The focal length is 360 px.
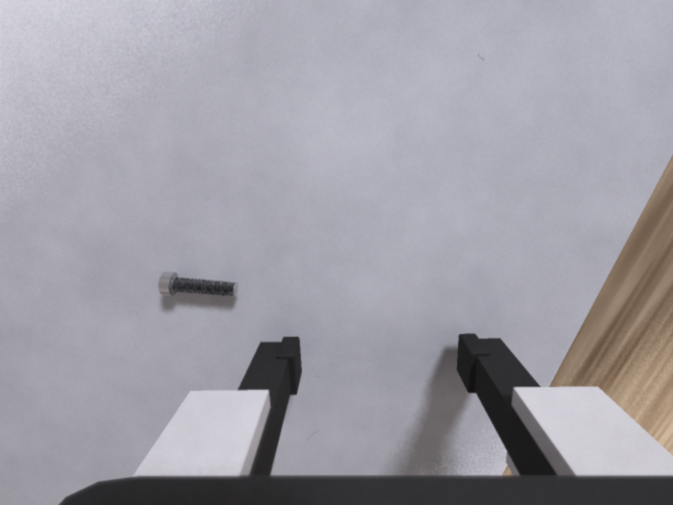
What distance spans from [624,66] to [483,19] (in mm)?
52

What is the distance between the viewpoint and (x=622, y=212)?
138 millimetres

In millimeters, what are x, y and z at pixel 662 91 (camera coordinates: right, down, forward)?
(113, -56, 126)

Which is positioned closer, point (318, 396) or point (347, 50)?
point (347, 50)

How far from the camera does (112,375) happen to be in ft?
0.53

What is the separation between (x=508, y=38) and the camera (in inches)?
4.78

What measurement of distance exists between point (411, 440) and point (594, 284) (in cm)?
10.5

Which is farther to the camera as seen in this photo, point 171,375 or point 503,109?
point 171,375

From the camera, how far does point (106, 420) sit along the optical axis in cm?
16.8

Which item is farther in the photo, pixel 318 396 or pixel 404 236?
pixel 318 396

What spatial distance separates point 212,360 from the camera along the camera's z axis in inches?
6.22

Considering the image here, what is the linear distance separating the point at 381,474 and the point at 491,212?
13.4 centimetres

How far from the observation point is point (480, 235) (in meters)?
0.14

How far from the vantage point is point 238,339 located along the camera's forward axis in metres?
0.15

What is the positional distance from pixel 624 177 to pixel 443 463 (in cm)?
14.6

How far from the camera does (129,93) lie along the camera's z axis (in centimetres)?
12.7

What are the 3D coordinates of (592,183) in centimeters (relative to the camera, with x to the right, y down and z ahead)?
(9.5, -2.6, 13.5)
